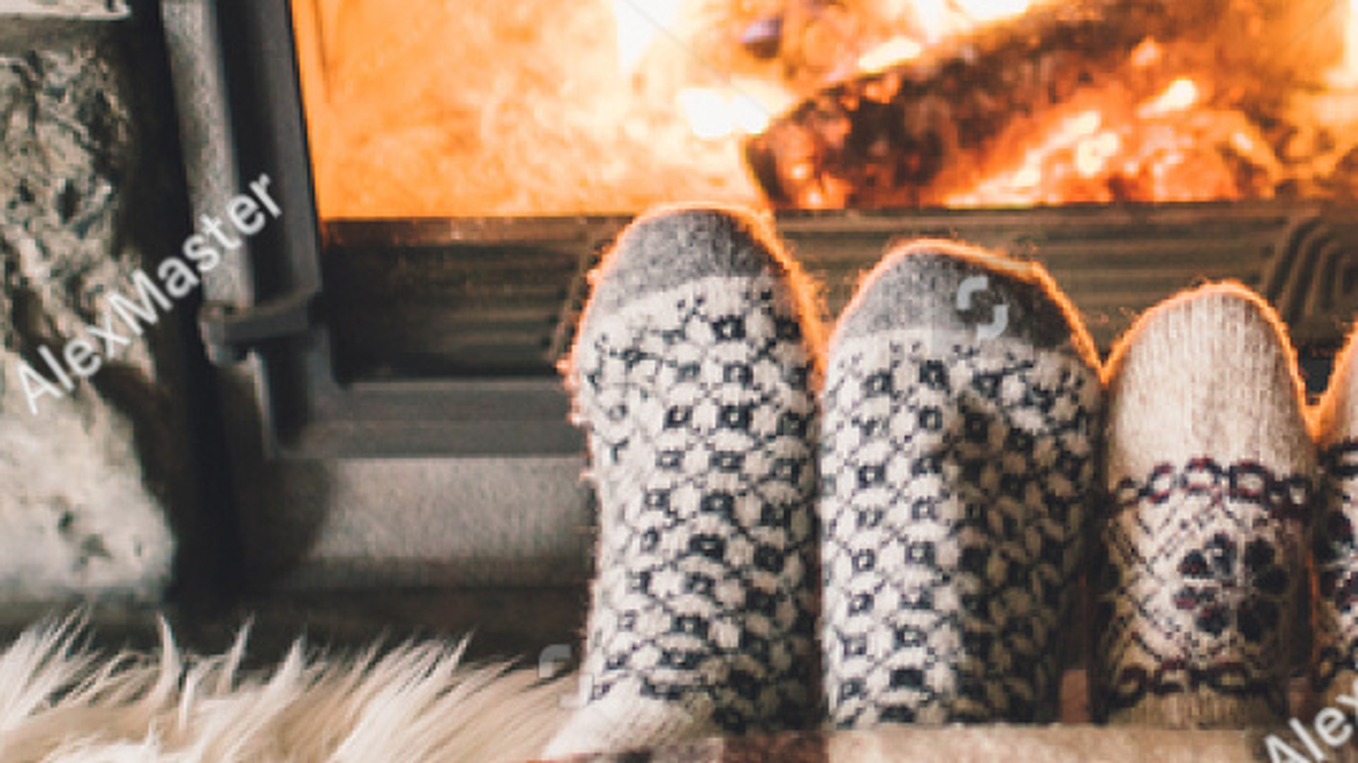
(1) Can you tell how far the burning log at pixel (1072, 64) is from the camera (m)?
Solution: 1.6 metres.
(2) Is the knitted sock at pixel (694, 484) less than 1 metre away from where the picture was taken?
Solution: No.
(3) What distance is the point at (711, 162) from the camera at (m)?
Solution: 1.6 metres.
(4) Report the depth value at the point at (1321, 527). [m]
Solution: 1.4 metres.
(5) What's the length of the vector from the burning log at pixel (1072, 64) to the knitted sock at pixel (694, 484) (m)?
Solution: 0.3 metres.
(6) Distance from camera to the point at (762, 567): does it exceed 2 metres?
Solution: No.
